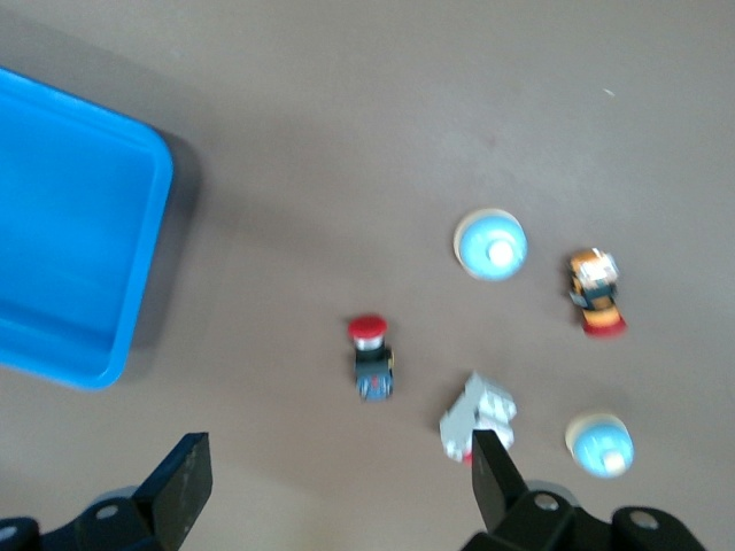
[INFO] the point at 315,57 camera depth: 370 millimetres
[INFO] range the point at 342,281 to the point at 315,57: 198 millimetres
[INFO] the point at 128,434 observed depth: 480 millimetres
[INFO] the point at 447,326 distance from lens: 445 millimetres
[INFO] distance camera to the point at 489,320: 444 millimetres
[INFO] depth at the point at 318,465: 494 millimetres
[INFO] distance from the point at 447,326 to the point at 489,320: 43 millimetres
